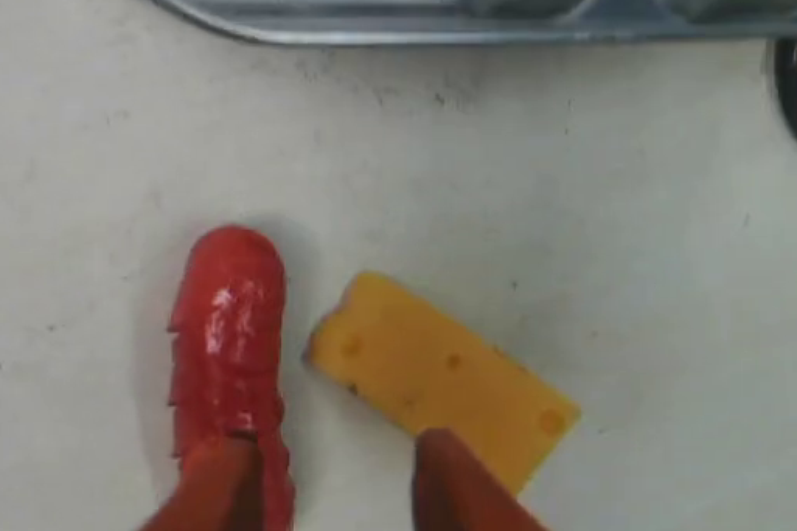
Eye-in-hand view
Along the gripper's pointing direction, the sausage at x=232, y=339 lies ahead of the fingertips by 7 cm.
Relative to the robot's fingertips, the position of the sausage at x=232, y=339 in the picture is higher.
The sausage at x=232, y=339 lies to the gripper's left.
